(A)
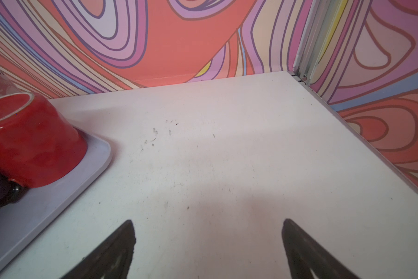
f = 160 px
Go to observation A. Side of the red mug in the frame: left.
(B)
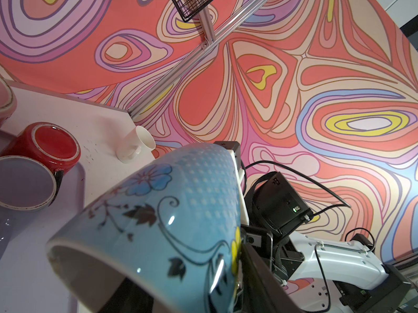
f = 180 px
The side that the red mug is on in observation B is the left.
